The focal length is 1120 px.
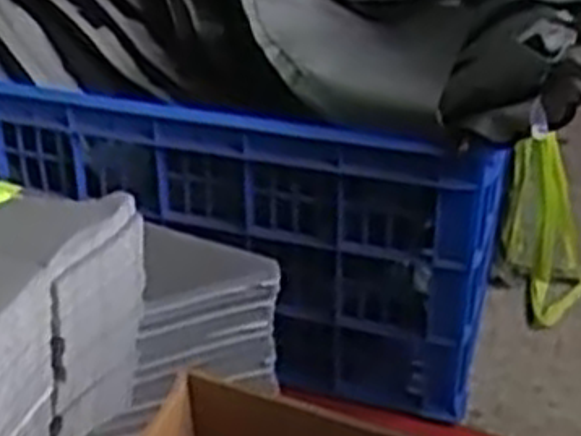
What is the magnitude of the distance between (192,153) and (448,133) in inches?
12.09

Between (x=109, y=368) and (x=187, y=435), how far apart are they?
0.539ft

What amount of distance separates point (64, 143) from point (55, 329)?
1.700ft

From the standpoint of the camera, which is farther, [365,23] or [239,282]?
[365,23]

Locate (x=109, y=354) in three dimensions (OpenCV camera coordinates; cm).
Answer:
(-16.2, 12.2, 100.5)

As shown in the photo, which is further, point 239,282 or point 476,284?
point 476,284

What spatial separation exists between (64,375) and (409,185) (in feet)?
1.613

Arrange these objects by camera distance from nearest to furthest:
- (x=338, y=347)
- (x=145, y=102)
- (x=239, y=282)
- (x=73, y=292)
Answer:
(x=73, y=292), (x=239, y=282), (x=145, y=102), (x=338, y=347)

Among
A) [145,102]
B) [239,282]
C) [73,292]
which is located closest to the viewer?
[73,292]

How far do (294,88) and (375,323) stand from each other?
0.321 meters

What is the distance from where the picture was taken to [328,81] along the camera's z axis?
131.9 centimetres

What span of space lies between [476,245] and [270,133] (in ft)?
0.897

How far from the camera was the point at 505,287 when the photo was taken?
1.723 metres

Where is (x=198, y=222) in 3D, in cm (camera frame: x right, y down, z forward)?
(-11.7, 0.6, 142.6)

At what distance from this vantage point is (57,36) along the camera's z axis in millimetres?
1417

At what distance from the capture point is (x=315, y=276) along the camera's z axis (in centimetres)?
141.1

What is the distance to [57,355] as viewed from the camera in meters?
0.947

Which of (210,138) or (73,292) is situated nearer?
(73,292)

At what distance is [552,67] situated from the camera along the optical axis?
1.187 metres

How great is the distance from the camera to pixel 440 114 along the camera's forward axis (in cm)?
124.2

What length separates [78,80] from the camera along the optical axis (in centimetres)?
140.8

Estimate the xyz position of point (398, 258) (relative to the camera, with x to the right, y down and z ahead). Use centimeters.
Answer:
(12.9, 4.8, 137.5)

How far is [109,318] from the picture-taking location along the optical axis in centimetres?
98.8
